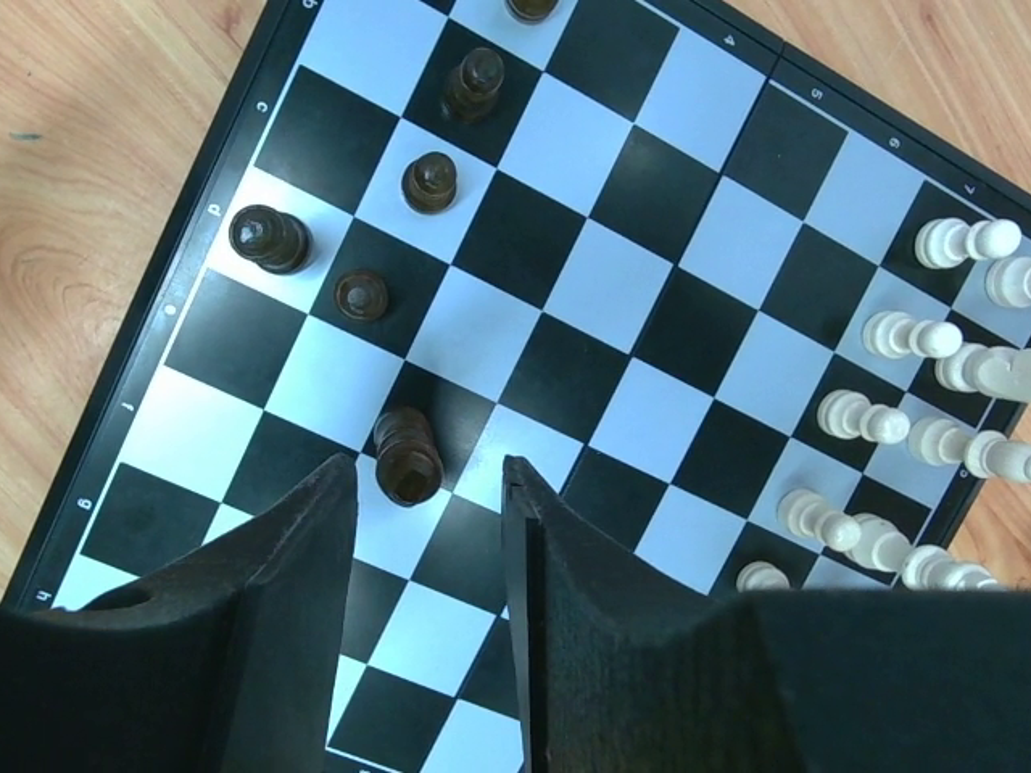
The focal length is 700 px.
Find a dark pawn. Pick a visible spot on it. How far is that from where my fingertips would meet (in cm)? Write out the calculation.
Where the fingertips would meet: at (428, 473), depth ≈ 14.9 cm
Dark pawn: at (269, 237), depth ≈ 15.7 cm
Forward = object depth − fingertip depth = 15.7 − 14.9 = 0.8 cm
Right of the fingertips ≈ -3.6 cm
Down from the fingertips ≈ -5.2 cm
Total distance = √(forward² + right² + down²) = √(0.8² + (-3.6)² + (-5.2)²) = 6.4 cm
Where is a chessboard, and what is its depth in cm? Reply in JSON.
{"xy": [659, 261], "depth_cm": 21.6}
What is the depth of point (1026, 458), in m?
0.199
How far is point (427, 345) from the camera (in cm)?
21.0
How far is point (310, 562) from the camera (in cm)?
9.9
